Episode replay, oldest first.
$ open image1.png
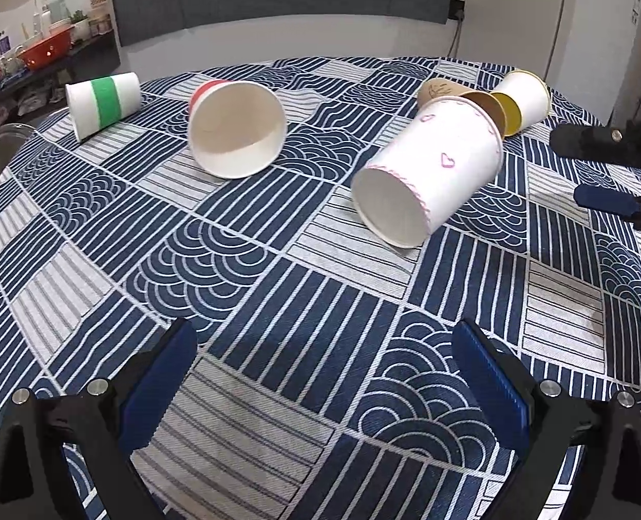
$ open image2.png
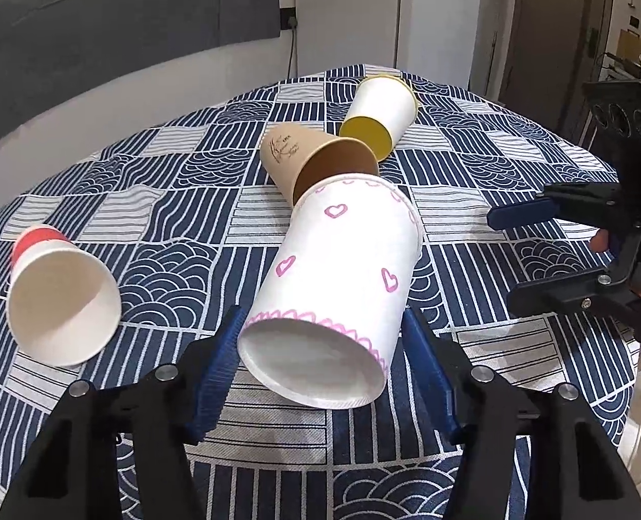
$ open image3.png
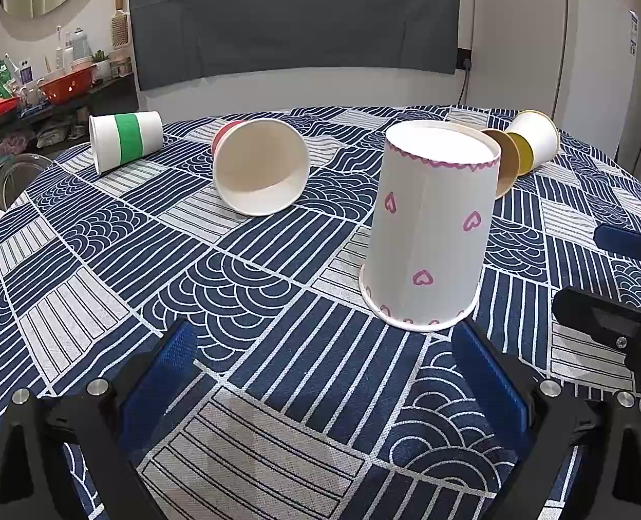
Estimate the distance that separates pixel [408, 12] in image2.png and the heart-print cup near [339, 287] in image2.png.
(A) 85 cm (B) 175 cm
(A) 85 cm
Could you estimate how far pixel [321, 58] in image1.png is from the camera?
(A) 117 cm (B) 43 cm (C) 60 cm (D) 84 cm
(B) 43 cm
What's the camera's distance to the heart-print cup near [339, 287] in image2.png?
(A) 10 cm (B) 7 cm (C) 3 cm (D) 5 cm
(A) 10 cm
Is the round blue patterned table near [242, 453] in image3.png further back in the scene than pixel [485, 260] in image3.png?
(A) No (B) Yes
(A) No
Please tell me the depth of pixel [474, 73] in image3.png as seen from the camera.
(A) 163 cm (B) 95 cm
(B) 95 cm
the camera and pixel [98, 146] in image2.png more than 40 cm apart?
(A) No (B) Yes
(B) Yes
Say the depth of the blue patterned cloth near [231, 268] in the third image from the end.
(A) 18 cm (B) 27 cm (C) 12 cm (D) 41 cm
(A) 18 cm
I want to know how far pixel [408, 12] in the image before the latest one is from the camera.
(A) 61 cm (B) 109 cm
(A) 61 cm
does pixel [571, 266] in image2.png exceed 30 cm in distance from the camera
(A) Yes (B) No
(B) No
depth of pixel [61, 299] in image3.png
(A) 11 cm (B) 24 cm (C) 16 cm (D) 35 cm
(C) 16 cm
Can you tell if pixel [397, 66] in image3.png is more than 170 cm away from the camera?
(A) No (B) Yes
(A) No
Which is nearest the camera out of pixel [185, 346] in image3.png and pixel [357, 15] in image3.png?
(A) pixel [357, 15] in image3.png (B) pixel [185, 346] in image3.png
(B) pixel [185, 346] in image3.png
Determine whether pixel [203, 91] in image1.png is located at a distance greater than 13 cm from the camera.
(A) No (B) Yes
(B) Yes
